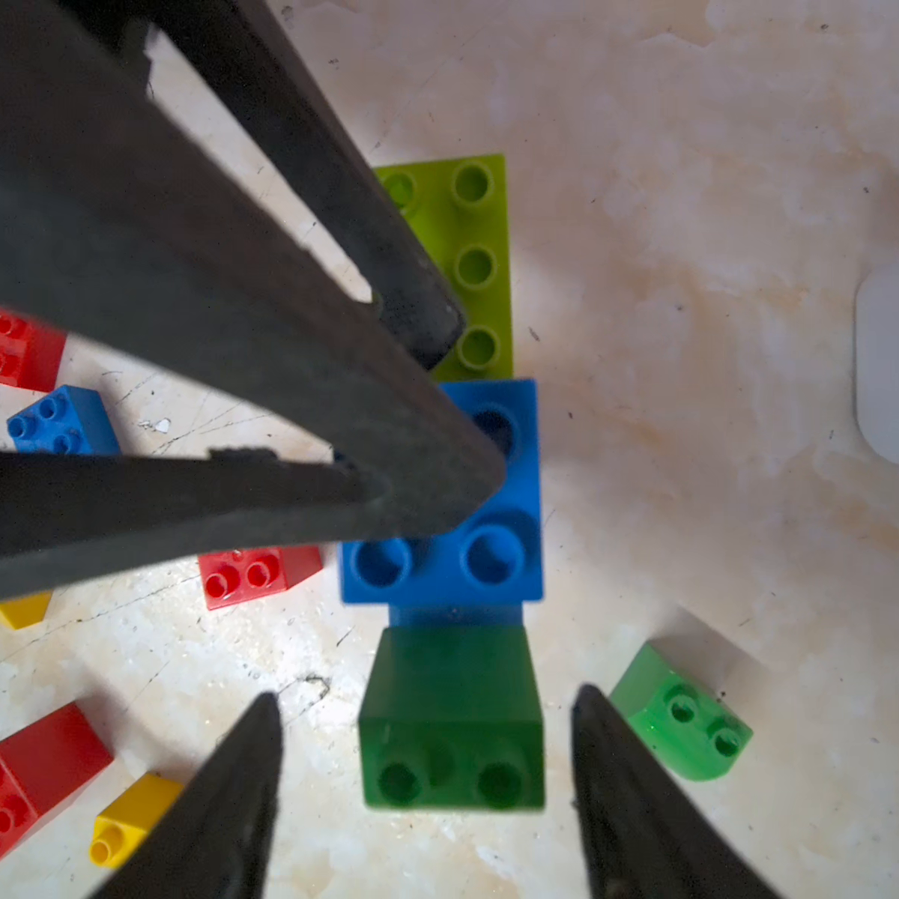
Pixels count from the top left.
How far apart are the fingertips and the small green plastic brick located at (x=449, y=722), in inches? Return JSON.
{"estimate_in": 0.6}

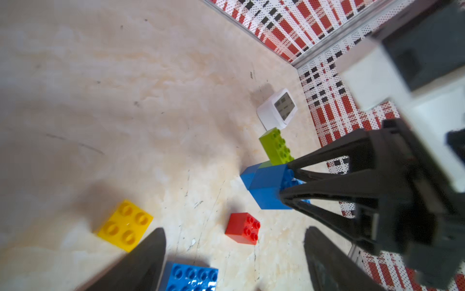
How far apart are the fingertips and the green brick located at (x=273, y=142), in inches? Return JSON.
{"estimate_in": 6.6}

